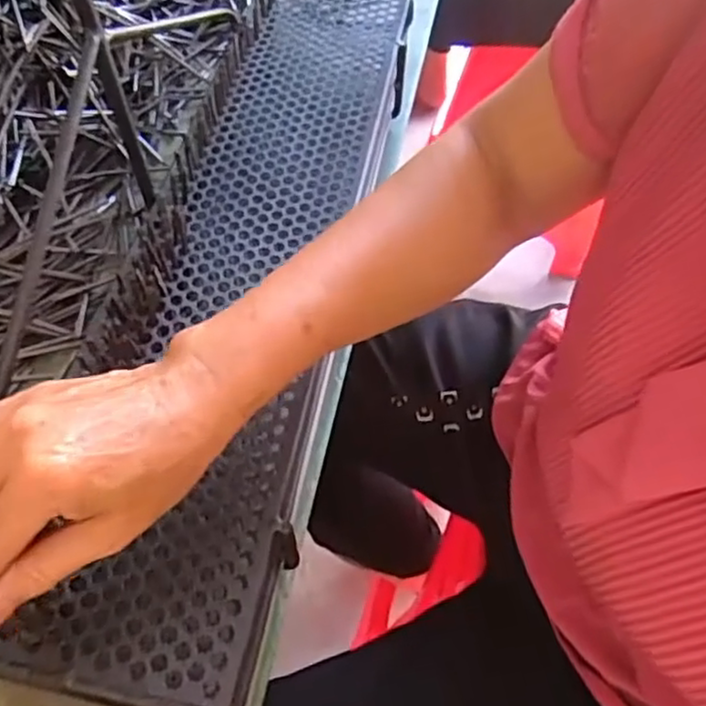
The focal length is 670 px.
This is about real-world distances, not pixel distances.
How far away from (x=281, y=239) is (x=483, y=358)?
22.7cm

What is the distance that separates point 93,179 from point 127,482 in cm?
39.9

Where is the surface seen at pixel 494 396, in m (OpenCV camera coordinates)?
(0.104, 0.031, 0.512)

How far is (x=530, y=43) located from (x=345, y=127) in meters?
0.62

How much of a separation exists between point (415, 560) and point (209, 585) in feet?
1.63

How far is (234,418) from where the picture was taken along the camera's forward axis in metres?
0.30

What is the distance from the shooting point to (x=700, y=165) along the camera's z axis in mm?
257

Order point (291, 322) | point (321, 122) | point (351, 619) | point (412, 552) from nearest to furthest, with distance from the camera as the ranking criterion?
point (291, 322)
point (321, 122)
point (412, 552)
point (351, 619)

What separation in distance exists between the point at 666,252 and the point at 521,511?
21.5 cm

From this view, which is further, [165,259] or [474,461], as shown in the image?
[474,461]

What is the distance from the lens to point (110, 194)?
57.3cm

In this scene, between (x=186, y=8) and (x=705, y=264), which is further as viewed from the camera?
(x=186, y=8)

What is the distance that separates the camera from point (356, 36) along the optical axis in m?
0.58

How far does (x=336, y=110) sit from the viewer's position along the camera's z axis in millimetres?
529

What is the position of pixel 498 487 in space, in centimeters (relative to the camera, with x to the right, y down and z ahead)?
(10.6, 9.8, 51.3)

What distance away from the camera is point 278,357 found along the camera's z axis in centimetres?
30.7

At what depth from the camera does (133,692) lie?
0.31m

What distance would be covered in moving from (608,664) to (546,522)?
0.263 feet

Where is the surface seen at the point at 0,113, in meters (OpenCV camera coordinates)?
(-0.290, -0.197, 0.523)

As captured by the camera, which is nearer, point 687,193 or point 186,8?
point 687,193

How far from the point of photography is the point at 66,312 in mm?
504

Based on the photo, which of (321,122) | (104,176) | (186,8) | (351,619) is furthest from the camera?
(351,619)

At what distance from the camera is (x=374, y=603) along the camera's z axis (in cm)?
86.4
